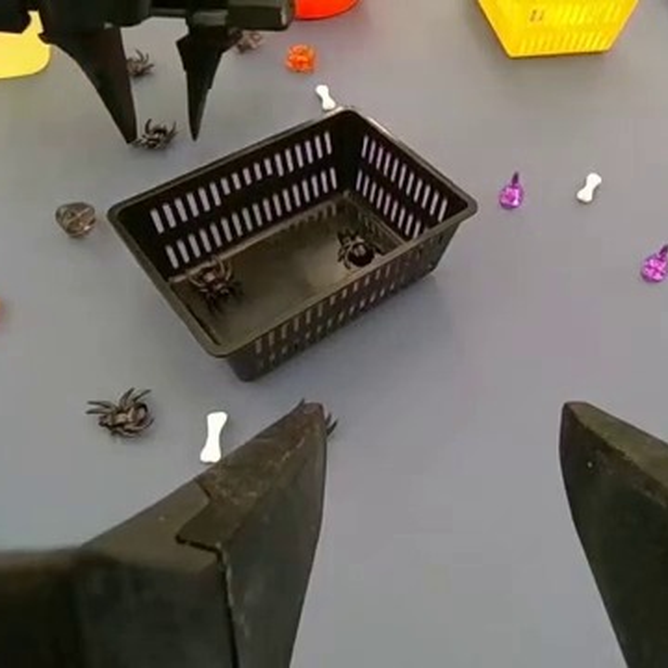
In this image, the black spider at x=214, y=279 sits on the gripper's left.
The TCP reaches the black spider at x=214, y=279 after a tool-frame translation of 0.108 m to the left, 0.036 m down and 0.232 m forward.
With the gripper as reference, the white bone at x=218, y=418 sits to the left.
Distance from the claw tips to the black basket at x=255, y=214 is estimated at 0.269 m.
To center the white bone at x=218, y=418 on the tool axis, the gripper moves 0.092 m to the left and 0.085 m down.
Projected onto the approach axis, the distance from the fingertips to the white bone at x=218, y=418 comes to 0.161 m.
